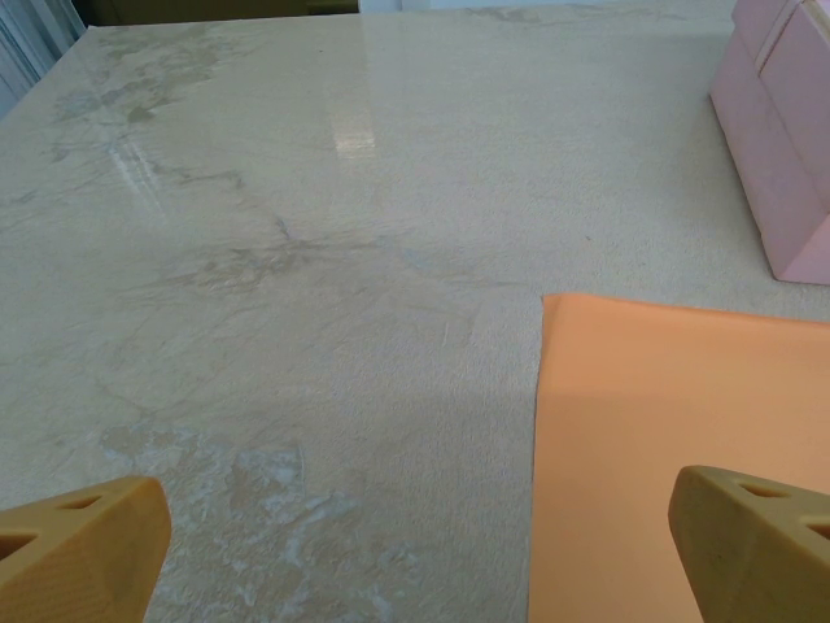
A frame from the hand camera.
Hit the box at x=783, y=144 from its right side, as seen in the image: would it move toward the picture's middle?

yes

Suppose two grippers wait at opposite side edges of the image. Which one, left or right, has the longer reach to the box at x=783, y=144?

left

